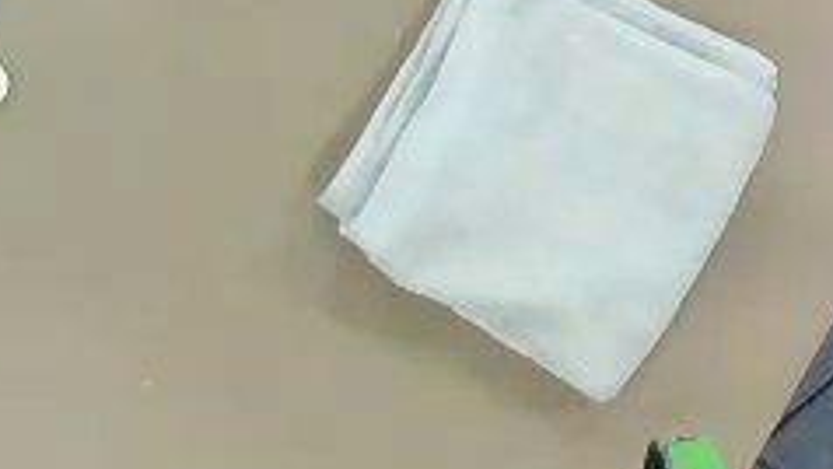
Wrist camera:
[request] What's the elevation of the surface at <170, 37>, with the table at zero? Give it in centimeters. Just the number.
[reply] 0.0
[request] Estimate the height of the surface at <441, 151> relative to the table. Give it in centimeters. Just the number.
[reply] 3.0
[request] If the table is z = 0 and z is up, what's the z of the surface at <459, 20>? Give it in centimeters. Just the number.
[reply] 1.5
